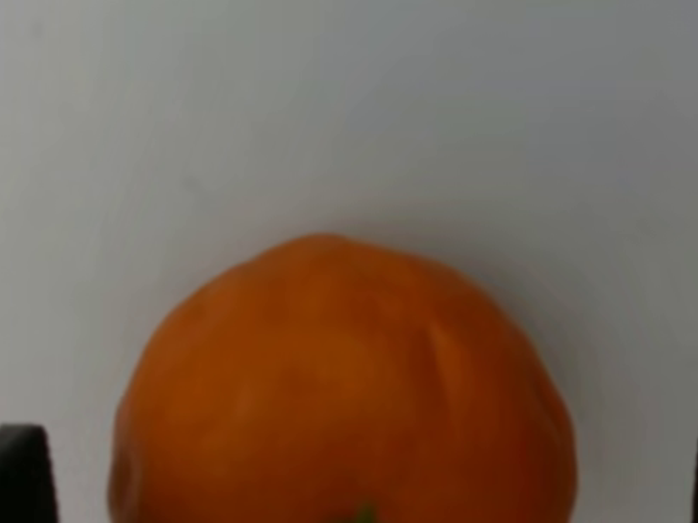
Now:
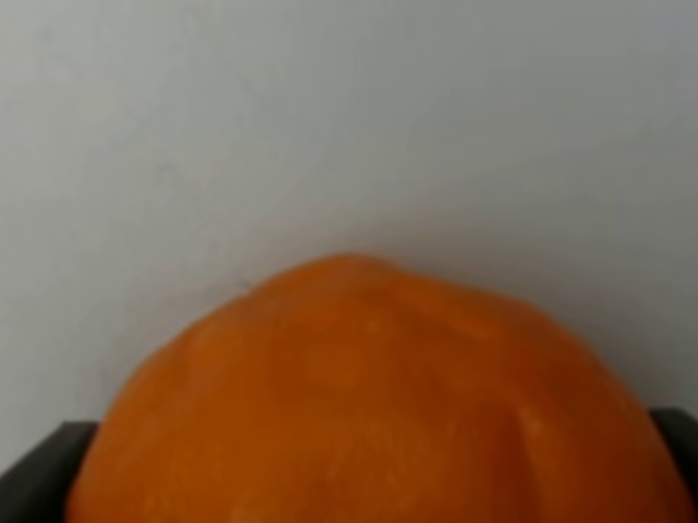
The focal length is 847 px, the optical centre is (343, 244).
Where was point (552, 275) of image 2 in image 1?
[483, 256]
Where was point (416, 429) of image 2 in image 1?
[368, 335]
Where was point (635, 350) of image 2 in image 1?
[549, 315]
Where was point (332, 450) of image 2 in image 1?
[311, 348]
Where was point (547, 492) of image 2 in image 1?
[457, 378]
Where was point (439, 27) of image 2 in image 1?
[393, 68]
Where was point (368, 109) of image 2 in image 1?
[341, 129]
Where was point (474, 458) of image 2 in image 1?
[406, 353]
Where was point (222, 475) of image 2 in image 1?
[237, 366]
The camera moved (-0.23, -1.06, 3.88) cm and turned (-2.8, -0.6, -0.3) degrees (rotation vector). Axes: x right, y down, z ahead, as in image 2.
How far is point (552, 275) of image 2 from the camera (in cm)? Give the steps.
In image 1: (483, 256)
Lens distortion: small
Without the rotation = (483, 256) rotated by (2.8, 0.6, 0.3) degrees = (492, 215)
Shift in x = 492 - 552 = -60 px
Pixels from centre = 492 - 343 = 149 px
Depth = (focal length × move right - pixels from centre × move ahead) / shift = (847 × (-0.23) - 149 × 3.88) / (-60) = (-194.81 - 578.12) / (-60) = -772.93 / (-60) = 12.9 cm
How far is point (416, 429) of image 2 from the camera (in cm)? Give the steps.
In image 1: (368, 335)
Lens distortion: small
Without the rotation = (368, 335) rotated by (2.8, 0.6, 0.3) degrees = (376, 293)
Shift in y = 293 - 429 = -136 px
Pixels from centre = 293 - 244 = 49 px
Depth = (focal length × move down - pixels from centre × move ahead) / shift = (847 × (-1.06) - 49 × 3.88) / (-136) = (-897.82 - 190.12) / (-136) = -1087.94 / (-136) = 8.0 cm
